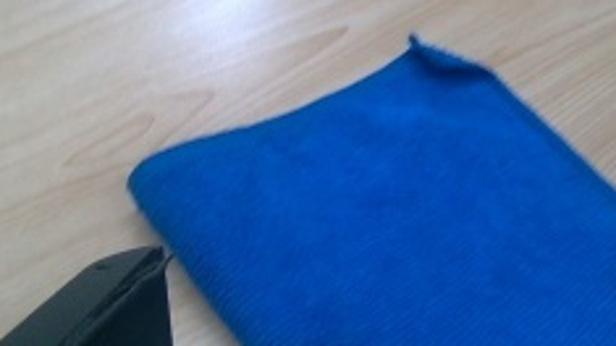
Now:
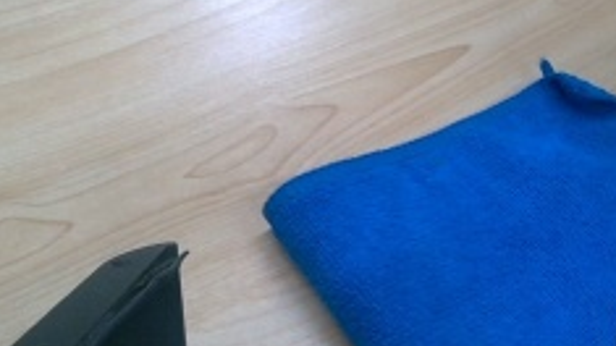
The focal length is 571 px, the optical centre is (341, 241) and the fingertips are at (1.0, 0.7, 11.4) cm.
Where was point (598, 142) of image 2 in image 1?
[460, 107]
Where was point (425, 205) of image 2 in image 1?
[284, 173]
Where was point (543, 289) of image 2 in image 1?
[397, 243]
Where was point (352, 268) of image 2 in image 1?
[200, 231]
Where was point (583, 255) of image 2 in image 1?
[438, 210]
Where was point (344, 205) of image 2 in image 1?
[199, 177]
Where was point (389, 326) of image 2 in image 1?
[231, 280]
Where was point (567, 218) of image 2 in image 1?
[424, 177]
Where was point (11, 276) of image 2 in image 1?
out of view
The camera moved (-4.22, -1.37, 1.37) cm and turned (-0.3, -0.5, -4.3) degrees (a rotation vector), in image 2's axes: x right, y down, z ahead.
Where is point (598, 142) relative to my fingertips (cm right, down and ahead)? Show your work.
Same point in image 1: (460, 107)
Lens distortion: small
Without the rotation = (460, 107) rotated by (0.3, 0.5, 4.3) degrees = (475, 113)
Shift in x = 475 - 598 = -123 px
Pixels from centre = 475 - 341 = 134 px
Depth = (focal length × move right - pixels from centre × move ahead) / shift = (571 × (-4.22) - 134 × 1.37) / (-123) = (-2409.62 - 183.58) / (-123) = -2593.2 / (-123) = 21.1 cm
Right of the camera = (x - centre x) × depth / focal length = (598 - 341) × 21.1 / 571 = 9.5 cm
Down from the camera = (y - centre y) × depth / focal length = (142 - 241) × 21.1 / 571 = -3.7 cm
Offset = (right, down, depth) - fingertips = (9.5, -3.7, 21.1) - (1.0, 0.7, 11.4) = (8.5, -4.4, 9.7) cm
If I closed now, would that point be between the fingertips? no
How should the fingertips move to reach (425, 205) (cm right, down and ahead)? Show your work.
Same point in image 1: (284, 173)
Lens distortion: small
Without the rotation = (284, 173) rotated by (0.3, 0.5, 4.3) degrees = (294, 166)
Shift in x = 294 - 425 = -131 px
Pixels from centre = 294 - 341 = -47 px
Depth = (focal length × move right - pixels from centre × move ahead) / shift = (571 × (-4.22) - (-47) × 1.37) / (-131) = (-2409.62 - (-64.39)) / (-131) = -2345.23 / (-131) = 17.9 cm
Right of the camera = (x - centre x) × depth / focal length = (425 - 341) × 17.9 / 571 = 2.6 cm
Down from the camera = (y - centre y) × depth / focal length = (205 - 241) × 17.9 / 571 = -1.1 cm
Offset = (right, down, depth) - fingertips = (2.6, -1.1, 17.9) - (1.0, 0.7, 11.4) = (1.6, -1.8, 6.5) cm
If I closed now, would that point be between the fingertips? no
